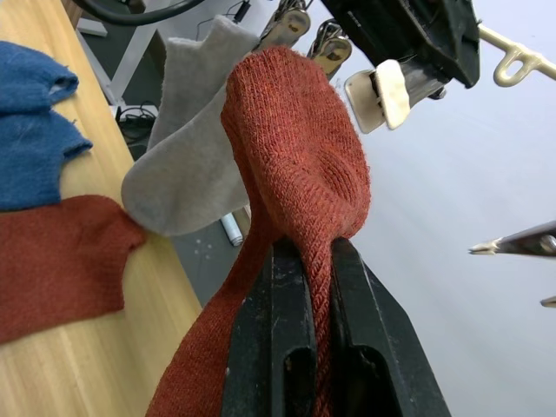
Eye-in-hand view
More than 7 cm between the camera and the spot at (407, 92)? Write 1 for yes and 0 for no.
1

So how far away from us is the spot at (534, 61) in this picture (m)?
0.123 m

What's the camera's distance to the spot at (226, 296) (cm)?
10.9 cm

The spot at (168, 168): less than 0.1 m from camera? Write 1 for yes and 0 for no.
0

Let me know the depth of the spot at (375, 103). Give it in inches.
4.6 in

